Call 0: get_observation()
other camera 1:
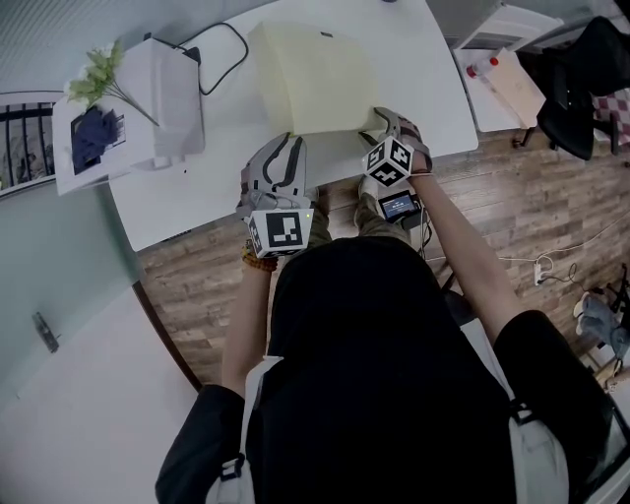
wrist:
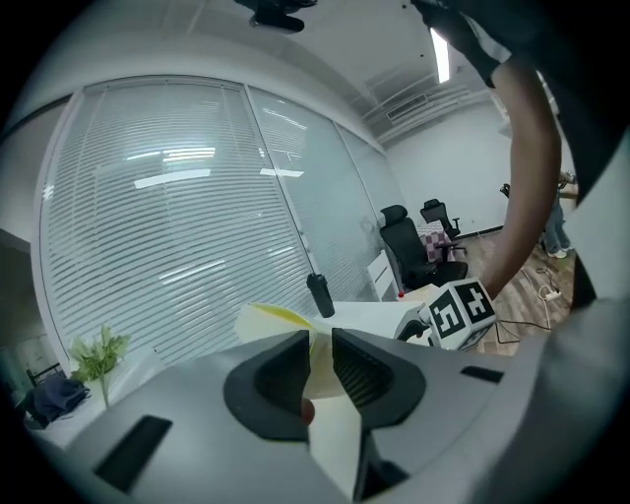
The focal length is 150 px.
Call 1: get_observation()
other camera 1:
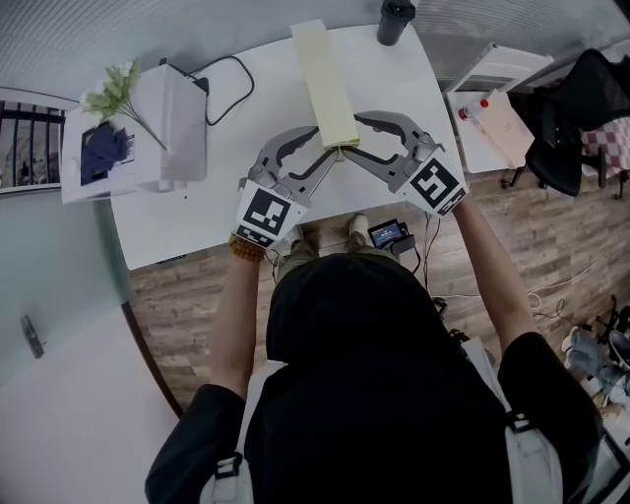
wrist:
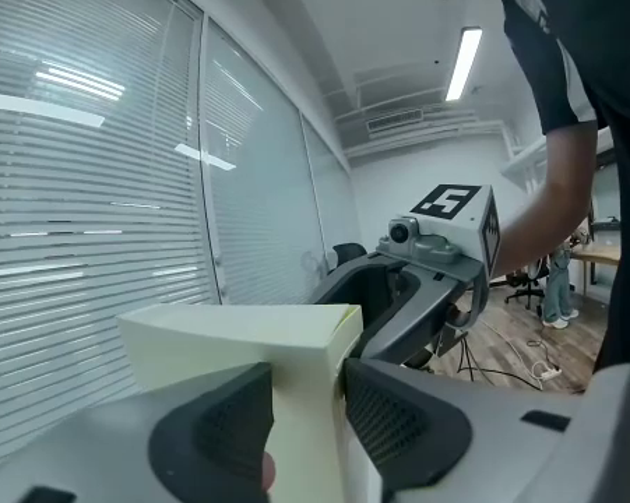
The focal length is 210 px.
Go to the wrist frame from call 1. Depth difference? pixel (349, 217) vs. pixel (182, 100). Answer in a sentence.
It's 224.5 centimetres farther away.

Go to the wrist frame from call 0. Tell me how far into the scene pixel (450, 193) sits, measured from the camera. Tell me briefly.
Maybe 229.3 centimetres.

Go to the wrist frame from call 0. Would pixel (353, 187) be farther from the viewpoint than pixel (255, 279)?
Yep.

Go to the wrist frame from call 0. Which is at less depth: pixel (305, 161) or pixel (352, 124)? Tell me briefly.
Looks like pixel (305, 161).

